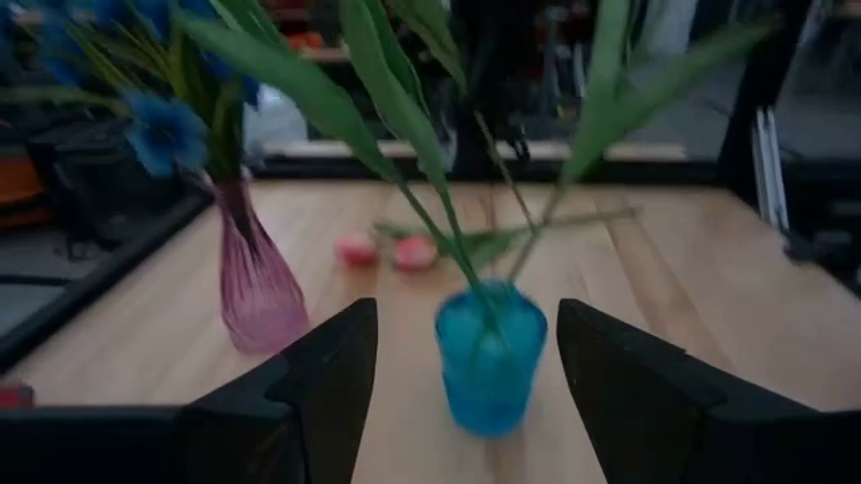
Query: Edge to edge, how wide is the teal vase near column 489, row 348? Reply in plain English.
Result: 6 centimetres
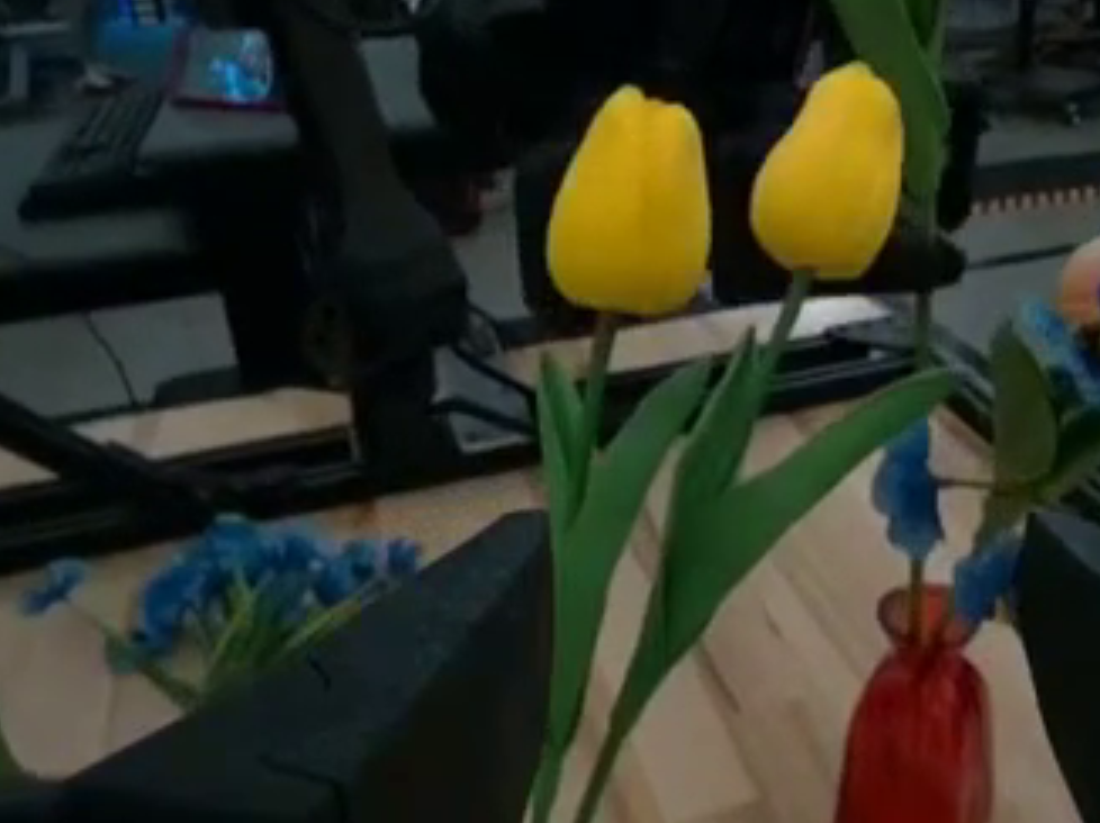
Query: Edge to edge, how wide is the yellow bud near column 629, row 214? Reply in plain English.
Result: 3 centimetres
